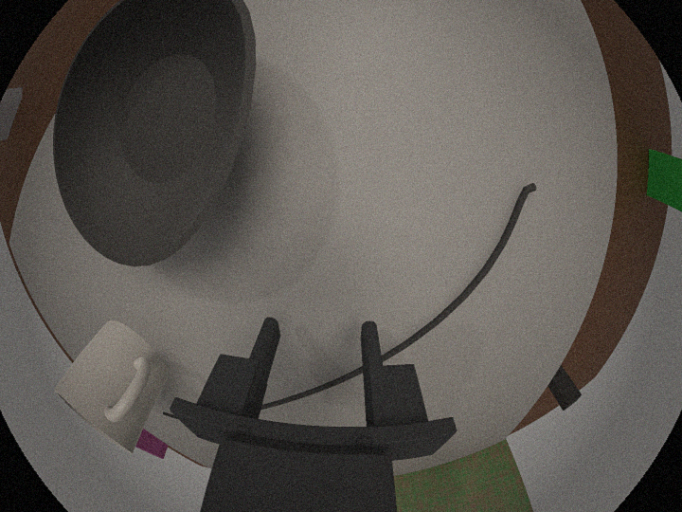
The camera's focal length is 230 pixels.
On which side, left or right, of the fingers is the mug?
left

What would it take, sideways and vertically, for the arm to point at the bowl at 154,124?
left 79 millimeters, then up 104 millimeters

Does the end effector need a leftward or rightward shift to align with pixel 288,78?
left

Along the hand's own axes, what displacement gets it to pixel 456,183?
right 64 millimeters, then up 68 millimeters, then forward 20 millimeters

